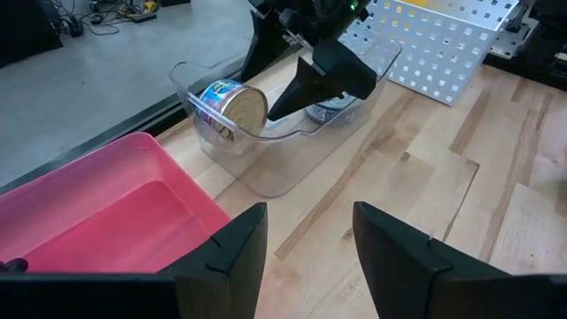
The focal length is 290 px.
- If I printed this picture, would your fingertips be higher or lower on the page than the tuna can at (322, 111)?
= lower
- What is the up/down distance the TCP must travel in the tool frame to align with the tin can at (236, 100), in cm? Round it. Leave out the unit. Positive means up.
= 2
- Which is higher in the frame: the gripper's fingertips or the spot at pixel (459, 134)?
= the spot at pixel (459, 134)
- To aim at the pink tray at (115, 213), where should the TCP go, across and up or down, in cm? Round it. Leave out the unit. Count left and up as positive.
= (20, -10)
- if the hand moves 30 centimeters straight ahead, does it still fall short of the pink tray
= no
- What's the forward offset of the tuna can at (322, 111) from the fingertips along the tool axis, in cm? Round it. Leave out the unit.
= 30
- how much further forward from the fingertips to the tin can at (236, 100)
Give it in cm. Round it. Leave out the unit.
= 17
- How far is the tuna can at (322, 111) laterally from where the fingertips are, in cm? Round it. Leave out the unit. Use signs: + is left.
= -4
